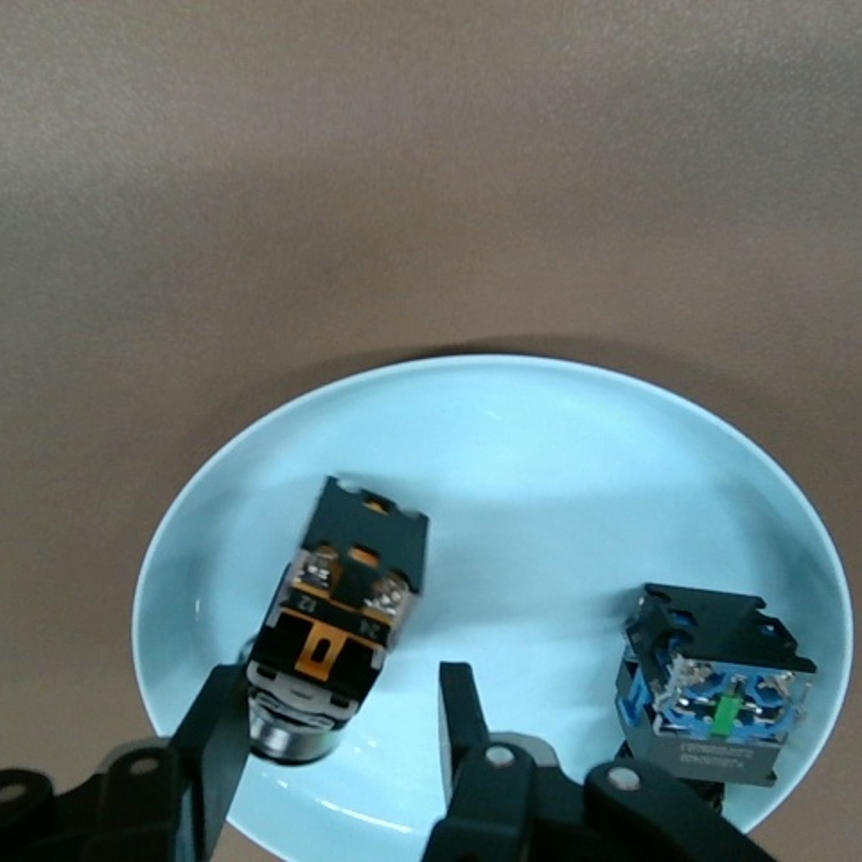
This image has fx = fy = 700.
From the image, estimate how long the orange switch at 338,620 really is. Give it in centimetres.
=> About 7 centimetres.
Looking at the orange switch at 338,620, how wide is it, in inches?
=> That'd be about 1 inch.
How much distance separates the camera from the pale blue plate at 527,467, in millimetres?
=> Approximately 171 millimetres.
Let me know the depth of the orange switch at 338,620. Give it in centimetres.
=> The orange switch at 338,620 sits about 16 centimetres away.
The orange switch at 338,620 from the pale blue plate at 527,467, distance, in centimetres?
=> Estimated: 6 centimetres.
